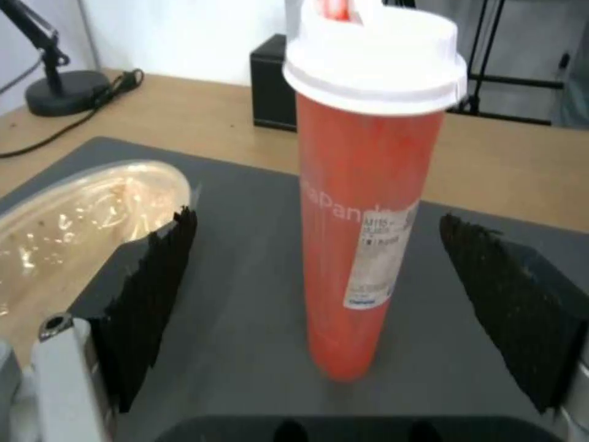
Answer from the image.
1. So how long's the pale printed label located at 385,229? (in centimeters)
5.7 cm
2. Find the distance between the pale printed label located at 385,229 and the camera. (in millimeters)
156 mm
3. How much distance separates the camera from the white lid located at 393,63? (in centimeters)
12.1 cm
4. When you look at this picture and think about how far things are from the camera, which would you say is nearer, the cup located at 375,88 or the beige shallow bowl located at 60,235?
the cup
